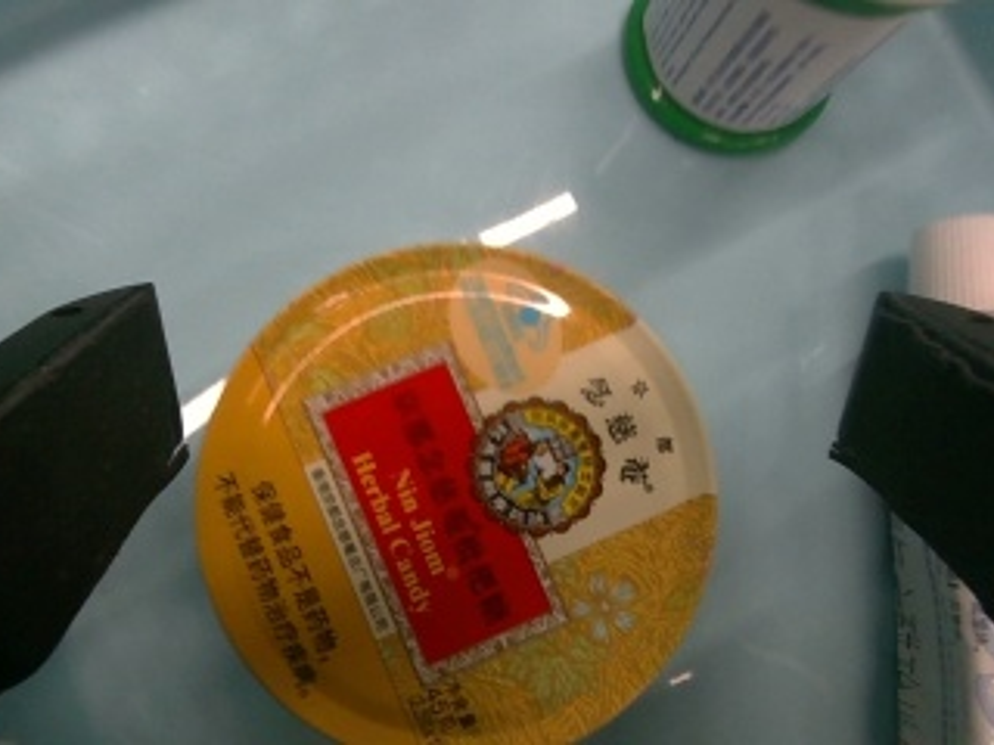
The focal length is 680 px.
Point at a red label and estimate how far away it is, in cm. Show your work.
Pixel: (464, 578)
Edges: (382, 390), (490, 638)
Size in the image = √((490 − 382)² + (638 − 390)²) = 270 px
Real size ≈ 3.6 cm
Distance from the camera = focal length × real size / size in the image = 680 × 3.6 / 270 = 9.1 cm
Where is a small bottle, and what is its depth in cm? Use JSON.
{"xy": [740, 63], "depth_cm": 10.1}
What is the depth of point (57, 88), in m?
0.119
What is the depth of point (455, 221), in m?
0.118
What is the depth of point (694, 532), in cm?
9.1
